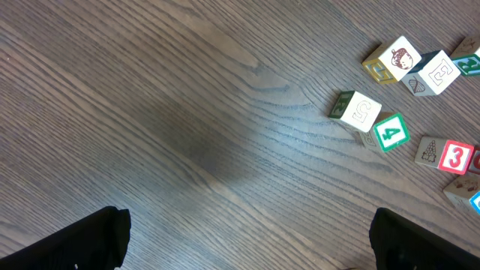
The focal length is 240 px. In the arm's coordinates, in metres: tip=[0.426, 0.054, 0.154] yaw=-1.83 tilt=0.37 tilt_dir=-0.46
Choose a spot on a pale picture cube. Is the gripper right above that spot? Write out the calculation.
Pale picture cube: pixel (436, 72)
Going straight down, the gripper lands at: (227, 154)
Gap right in the picture ≈ 0.193 m
Gap up in the picture ≈ 0.082 m
Picture right, in the arm's axes = (cos(yaw), sin(yaw)) = (cos(-1.83), sin(-1.83)) = (-0.256, -0.967)
Picture up, in the arm's axes = (-sin(yaw), cos(yaw)) = (0.967, -0.256)
Move = gap right × picture right + gap up × picture up = 0.193 × (-0.256, -0.967) + 0.082 × (0.967, -0.256) = (0.030, -0.208) m
Goal = tip + move = (0.426, 0.054) + (0.030, -0.208) = (0.456, -0.154) m
Distance to move = √(0.030² + (-0.208)²) = 0.210 m
Lined up (within 0.02 m)? 0.210 ≥ 0.02, so no
